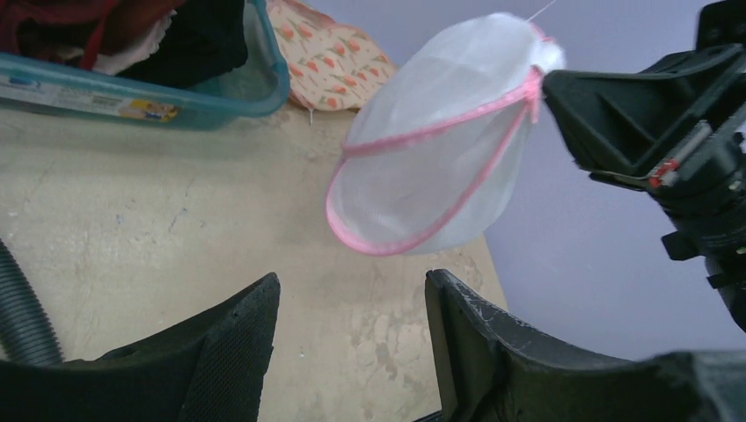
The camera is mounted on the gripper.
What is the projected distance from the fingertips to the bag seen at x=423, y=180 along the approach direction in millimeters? 104 millimetres along the approach axis.
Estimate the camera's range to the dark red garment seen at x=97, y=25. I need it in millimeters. About 266 millimetres from the camera.
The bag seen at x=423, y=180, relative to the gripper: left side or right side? Going by the photo, right.
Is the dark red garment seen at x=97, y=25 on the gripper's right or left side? Looks like left.
